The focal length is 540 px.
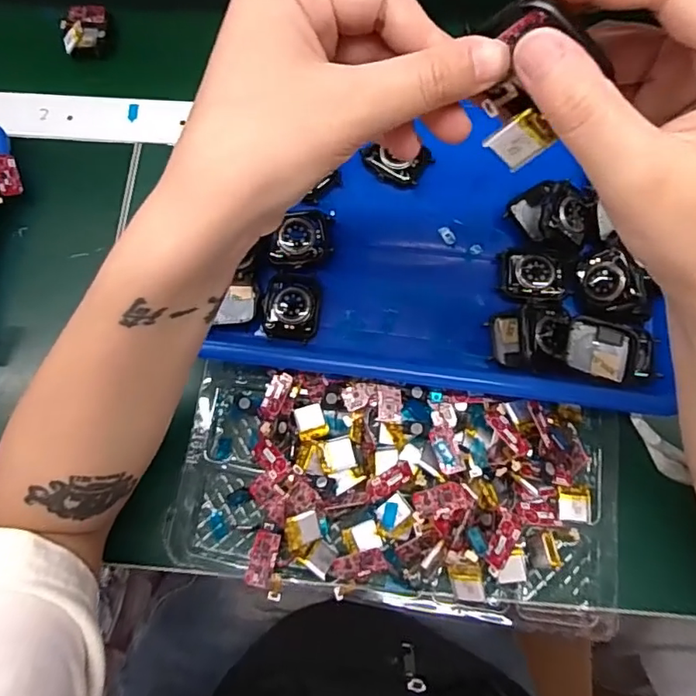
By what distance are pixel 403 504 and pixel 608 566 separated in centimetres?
12.2

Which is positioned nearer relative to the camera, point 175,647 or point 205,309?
point 205,309

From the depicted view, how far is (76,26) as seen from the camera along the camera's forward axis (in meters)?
0.399

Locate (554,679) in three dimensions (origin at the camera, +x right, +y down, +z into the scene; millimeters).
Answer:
(248, 397, 714)

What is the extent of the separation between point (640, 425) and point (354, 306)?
0.619ft

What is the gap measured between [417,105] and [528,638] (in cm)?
74.3

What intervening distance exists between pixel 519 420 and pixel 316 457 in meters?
0.124

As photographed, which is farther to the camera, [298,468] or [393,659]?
[393,659]

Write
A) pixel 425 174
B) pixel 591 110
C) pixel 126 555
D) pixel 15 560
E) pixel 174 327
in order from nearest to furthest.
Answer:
pixel 591 110, pixel 174 327, pixel 15 560, pixel 126 555, pixel 425 174

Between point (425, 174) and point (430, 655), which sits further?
point (430, 655)

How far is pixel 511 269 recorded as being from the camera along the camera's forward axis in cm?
35.4

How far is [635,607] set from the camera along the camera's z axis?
0.332 metres

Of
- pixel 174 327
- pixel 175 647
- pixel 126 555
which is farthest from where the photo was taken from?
pixel 175 647

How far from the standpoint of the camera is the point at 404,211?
369mm

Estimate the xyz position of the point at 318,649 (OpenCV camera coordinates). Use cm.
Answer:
(-2.2, 20.7, 39.7)

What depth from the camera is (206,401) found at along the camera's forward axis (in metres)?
0.342

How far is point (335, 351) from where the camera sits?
1.130 feet

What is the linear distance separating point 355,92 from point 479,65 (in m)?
0.043

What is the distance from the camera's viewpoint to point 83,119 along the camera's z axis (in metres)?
0.405

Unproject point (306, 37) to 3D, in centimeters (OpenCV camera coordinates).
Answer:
(-1.3, -9.6, 15.7)

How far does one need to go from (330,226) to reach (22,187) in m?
0.227

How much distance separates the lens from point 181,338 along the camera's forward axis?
0.721ft

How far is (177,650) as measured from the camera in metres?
0.476
